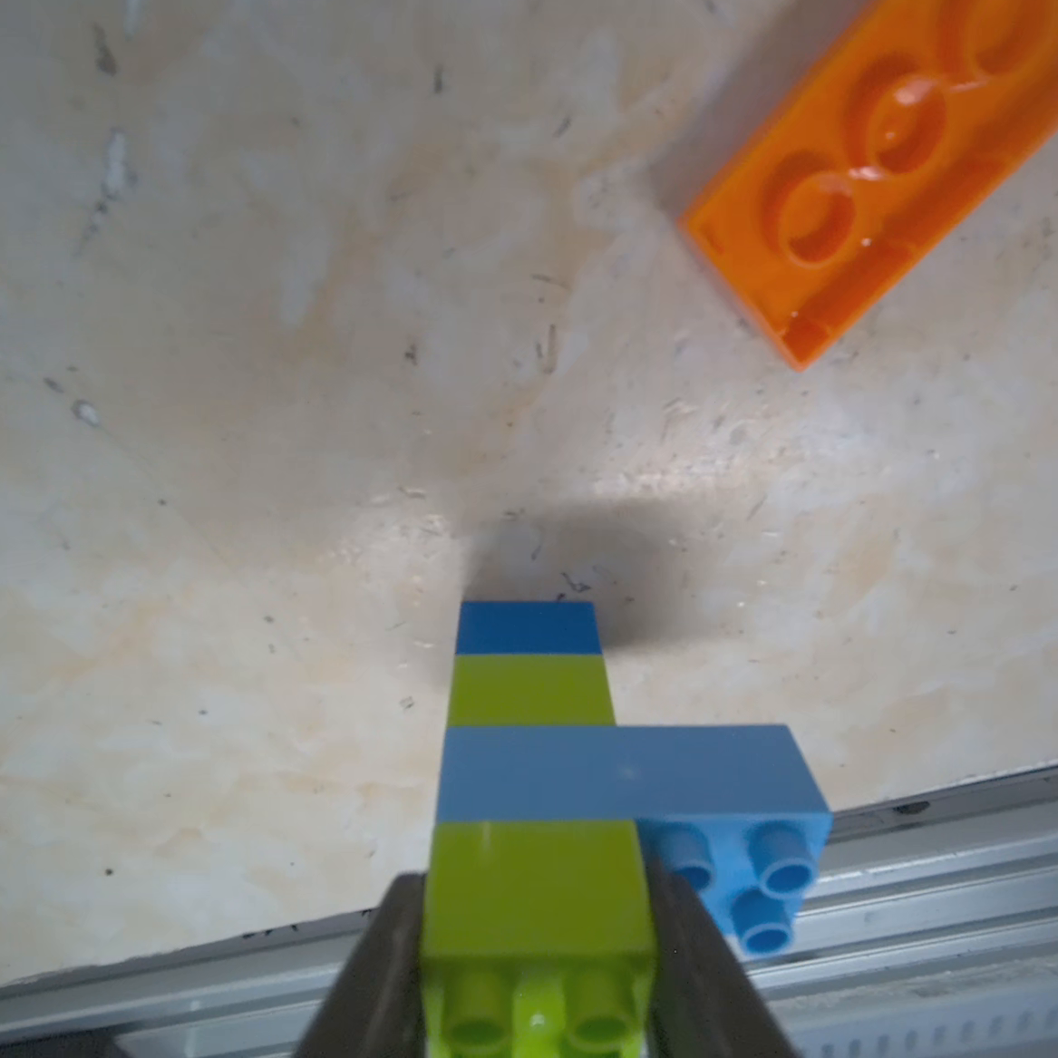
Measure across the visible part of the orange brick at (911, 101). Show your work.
Actual size ≈ 3.1 cm
Edges: (845, 31), (994, 189)
Size in the image = √((994 − 845)² + (189 − 31)²) = 217 px
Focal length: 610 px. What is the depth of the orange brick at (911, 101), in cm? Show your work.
Depth = focal length × actual size ÷ size in the image = 610 × 3.1 ÷ 217 = 8.7 cm
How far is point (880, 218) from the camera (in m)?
0.09
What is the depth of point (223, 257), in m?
0.10
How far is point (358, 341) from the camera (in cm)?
10.9
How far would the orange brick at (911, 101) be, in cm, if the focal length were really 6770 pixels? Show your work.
Depth = focal length × actual size ÷ size in the image = 6770 × 3.1 ÷ 217 = 96.7 cm
